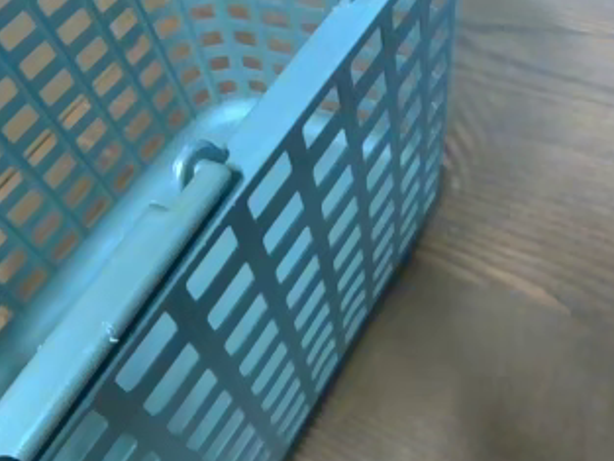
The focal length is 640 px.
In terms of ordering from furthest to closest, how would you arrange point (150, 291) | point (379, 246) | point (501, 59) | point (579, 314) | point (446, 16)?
point (501, 59)
point (579, 314)
point (379, 246)
point (446, 16)
point (150, 291)

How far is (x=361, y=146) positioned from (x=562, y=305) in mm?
222

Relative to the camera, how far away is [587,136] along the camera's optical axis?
0.51 meters

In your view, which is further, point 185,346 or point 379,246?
point 379,246

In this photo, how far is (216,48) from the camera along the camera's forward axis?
527mm

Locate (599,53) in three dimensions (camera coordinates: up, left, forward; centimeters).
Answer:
(15.4, -25.6, 55.7)

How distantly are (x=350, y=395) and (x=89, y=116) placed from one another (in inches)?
10.83

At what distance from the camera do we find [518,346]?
41.4cm

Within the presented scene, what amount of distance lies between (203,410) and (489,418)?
0.22 meters

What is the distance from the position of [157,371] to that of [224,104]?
39.1cm

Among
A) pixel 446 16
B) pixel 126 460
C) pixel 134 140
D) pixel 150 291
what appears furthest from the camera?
pixel 134 140

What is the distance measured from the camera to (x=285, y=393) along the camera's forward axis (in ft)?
1.04

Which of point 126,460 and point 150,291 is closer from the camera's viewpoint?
point 150,291

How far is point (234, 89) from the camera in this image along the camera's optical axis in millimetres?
556

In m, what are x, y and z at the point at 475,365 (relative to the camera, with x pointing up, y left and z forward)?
(-0.089, -0.111, 0.412)

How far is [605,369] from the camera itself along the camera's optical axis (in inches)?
15.50

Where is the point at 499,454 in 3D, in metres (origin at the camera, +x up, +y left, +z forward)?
(-0.136, -0.117, 0.377)

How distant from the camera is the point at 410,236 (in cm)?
42.5

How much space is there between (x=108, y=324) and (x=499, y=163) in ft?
1.36

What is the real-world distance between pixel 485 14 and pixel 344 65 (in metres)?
0.47

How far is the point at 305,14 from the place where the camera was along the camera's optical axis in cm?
45.2

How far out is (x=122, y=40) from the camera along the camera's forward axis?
0.48 m

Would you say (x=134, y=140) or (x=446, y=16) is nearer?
(x=446, y=16)
